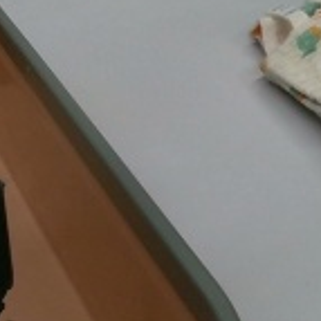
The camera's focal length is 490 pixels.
The bare desk at (167, 104) sits 29.0 centimetres from the camera.
The depth of the spot at (43, 52) is 32.4 centimetres.
The spot at (281, 120) is at a depth of 28.4 centimetres.
The spot at (108, 261) appears at a camera distance of 15.0 centimetres.
Out of the spot at (272, 79) and the spot at (292, 265), closest to the camera is the spot at (292, 265).
The camera depth at the spot at (277, 151) is 26.5 centimetres.
The camera is separated from the spot at (236, 292) by 20.3 centimetres.
The estimated distance from the bare desk at (167, 104) to the spot at (43, 52) is 9.6 centimetres.
